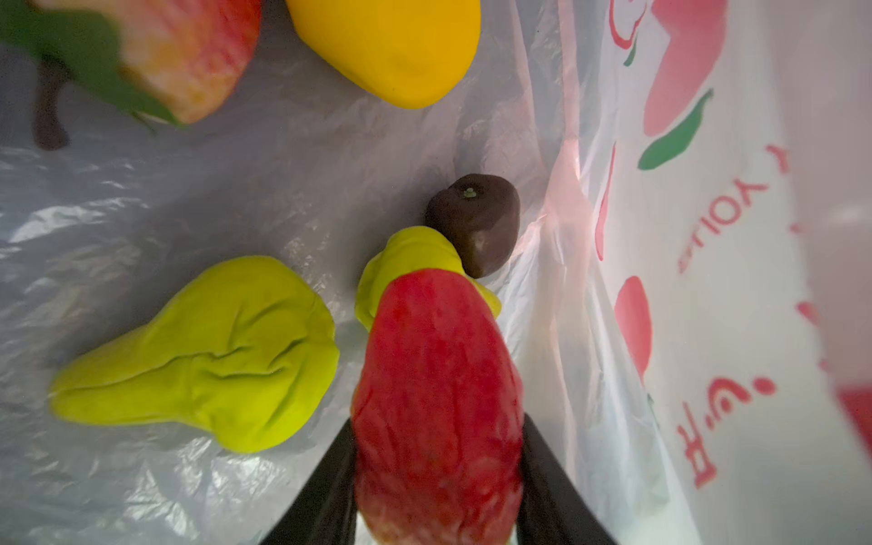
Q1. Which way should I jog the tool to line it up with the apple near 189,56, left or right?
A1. left

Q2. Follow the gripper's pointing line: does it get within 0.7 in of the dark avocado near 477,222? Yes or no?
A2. no

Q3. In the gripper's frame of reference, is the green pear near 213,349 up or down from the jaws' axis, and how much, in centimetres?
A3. up 2.2 cm

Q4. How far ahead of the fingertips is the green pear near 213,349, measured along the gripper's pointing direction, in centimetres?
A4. 1.3 cm

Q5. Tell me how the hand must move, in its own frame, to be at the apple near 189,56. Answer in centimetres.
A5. left 6.2 cm, up 9.8 cm, forward 2.9 cm

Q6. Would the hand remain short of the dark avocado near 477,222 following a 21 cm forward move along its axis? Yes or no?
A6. no

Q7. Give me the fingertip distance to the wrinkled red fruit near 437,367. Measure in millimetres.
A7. 32 mm

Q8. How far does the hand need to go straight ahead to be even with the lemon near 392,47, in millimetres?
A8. 64 mm

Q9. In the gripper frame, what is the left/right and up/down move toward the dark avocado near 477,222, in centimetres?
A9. right 2.5 cm, up 3.3 cm

